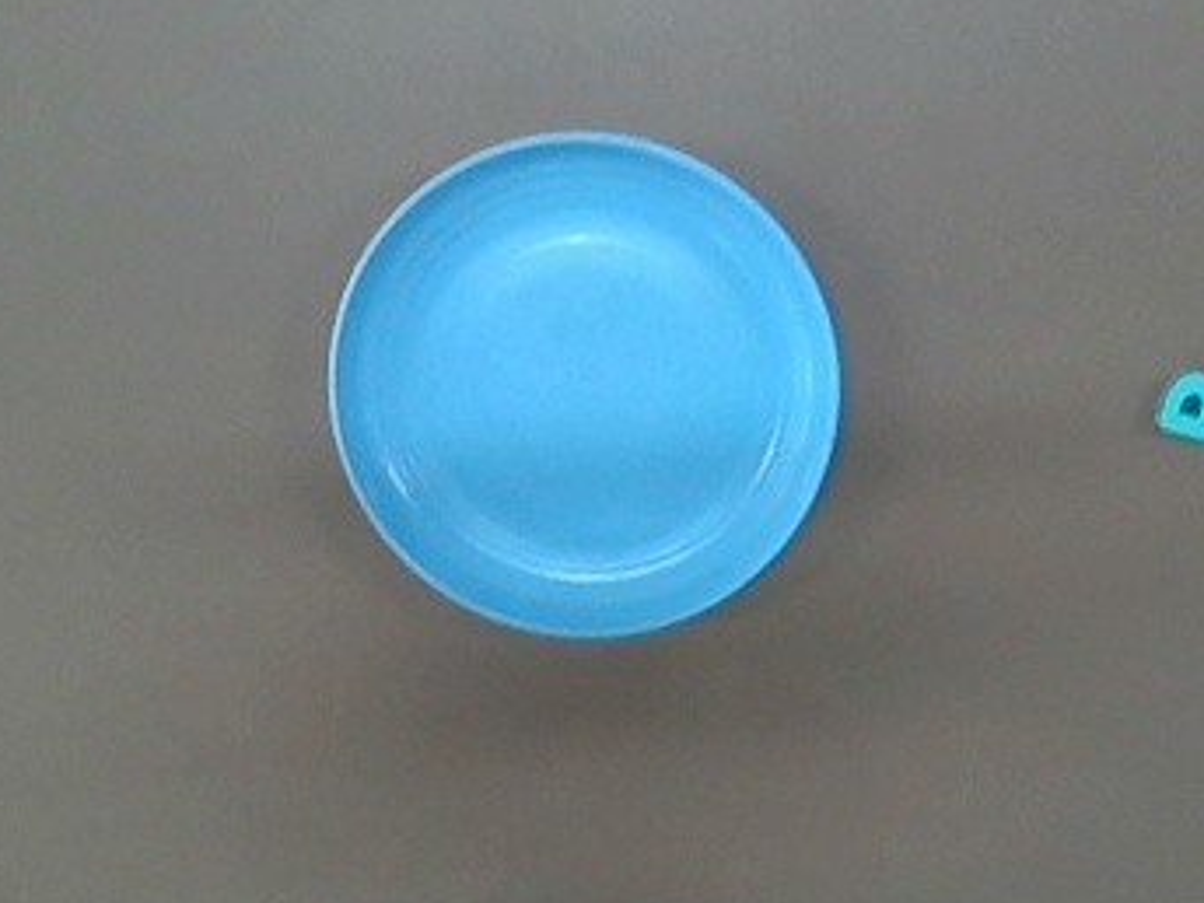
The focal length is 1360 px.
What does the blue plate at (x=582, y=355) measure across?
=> Approximately 196 millimeters.
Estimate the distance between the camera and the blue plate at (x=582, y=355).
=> Approximately 541 millimeters.
